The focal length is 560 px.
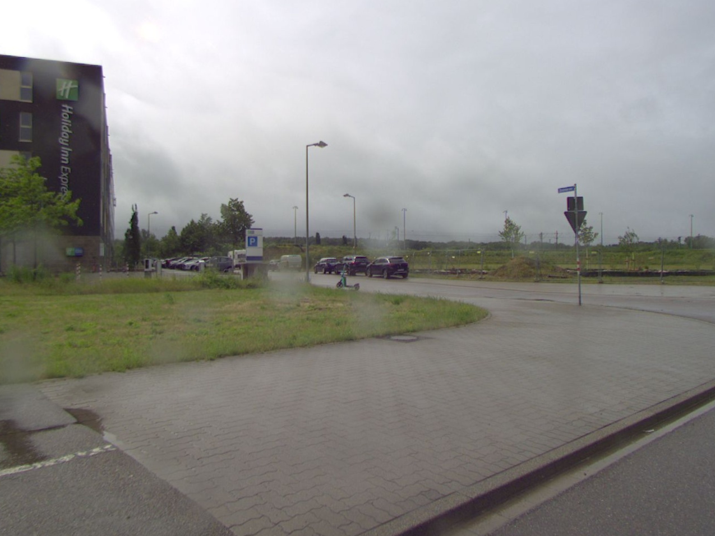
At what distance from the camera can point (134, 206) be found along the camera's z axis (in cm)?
4872

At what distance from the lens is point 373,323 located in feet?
37.7

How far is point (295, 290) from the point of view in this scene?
23.4 m

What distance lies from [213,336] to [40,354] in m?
2.72

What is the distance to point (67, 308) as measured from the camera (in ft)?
46.7

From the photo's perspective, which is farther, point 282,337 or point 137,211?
point 137,211

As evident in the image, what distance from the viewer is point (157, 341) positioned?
8683mm

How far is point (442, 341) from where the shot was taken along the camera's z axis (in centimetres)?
901

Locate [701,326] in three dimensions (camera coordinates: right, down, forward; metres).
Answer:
(7.49, 1.22, 13.10)

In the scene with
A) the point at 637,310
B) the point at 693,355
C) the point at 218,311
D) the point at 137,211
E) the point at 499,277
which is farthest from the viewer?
the point at 137,211

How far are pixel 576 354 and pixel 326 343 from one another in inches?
142

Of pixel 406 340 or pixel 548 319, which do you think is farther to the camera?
pixel 548 319

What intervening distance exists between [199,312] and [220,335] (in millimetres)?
4480

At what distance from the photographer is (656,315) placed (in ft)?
49.9

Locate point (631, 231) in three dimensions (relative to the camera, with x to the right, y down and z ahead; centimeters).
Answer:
(3429, -448, 7415)

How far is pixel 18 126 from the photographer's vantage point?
40.3 m

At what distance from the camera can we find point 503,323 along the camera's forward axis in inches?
468

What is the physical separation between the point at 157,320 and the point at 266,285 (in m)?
14.9

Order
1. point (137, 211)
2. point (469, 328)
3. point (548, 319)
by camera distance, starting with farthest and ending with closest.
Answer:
point (137, 211)
point (548, 319)
point (469, 328)

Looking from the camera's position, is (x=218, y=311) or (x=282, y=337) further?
(x=218, y=311)

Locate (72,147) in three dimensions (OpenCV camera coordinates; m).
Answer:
(-22.52, -9.12, 41.71)

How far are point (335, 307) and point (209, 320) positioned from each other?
475 centimetres

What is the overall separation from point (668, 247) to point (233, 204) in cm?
2875
